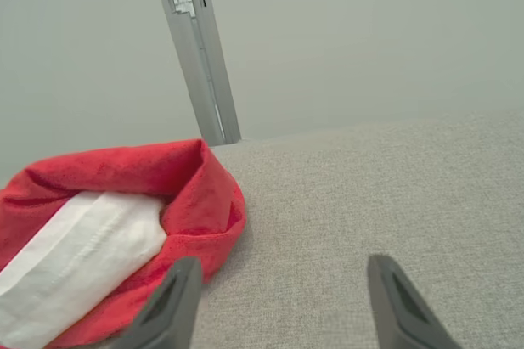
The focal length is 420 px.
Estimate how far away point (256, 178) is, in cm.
35.3
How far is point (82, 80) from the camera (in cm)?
68.3
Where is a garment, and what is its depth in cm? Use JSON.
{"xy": [109, 173], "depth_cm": 21.7}
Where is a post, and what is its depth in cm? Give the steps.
Position in the image: (192, 33)
Endpoints: (174, 40), (216, 29)
Span in the image = √((216 - 174)² + (40 - 29)²) = 43 px
Real span ≈ 6.9 cm
Depth = focal length · real span / span in the image = 420 · 6.9 / 43 = 67.4 cm
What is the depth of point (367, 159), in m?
0.36
